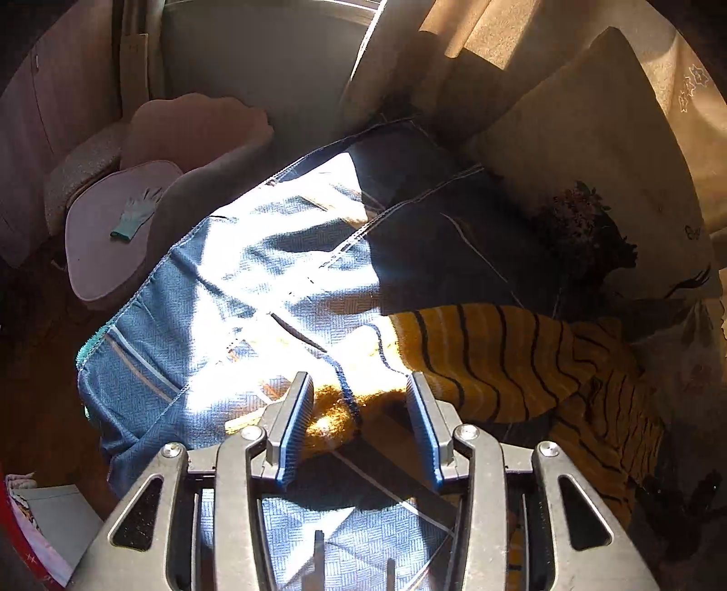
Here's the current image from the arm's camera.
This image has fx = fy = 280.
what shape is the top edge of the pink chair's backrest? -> wavy, like a scalloped shell
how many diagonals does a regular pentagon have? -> a regular pentagon has five diagonals.
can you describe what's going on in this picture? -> a two-fingered gripper is reaching over a rumpled patterned cover, right by a piece of striped fabric. bright sunlight falls across part of the cover while the rest of the room stays dim. there's a chair off to the left, and curtains and a cushion with a floral design on the right.
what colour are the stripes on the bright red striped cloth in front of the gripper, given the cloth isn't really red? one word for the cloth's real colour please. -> yellow
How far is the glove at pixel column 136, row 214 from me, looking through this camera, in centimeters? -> 50.6 centimeters.
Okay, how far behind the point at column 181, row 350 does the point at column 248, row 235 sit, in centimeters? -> 4.9 centimeters.
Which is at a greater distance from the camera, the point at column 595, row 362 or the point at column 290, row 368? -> The point at column 595, row 362.
